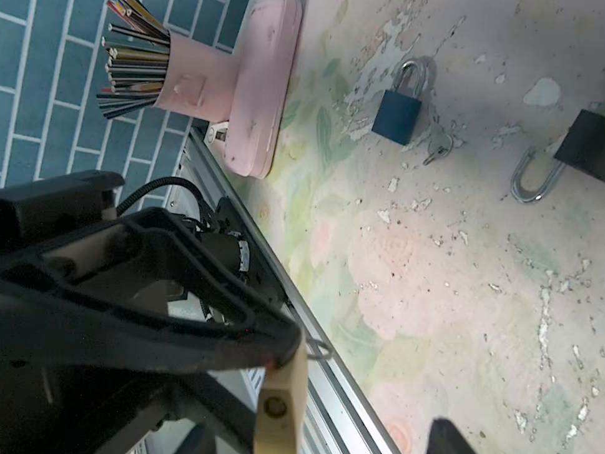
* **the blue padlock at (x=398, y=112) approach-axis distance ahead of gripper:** 269 millimeters
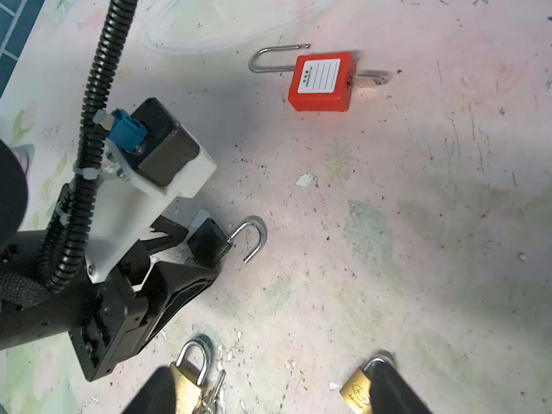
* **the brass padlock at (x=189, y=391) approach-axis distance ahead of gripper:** 99 millimeters
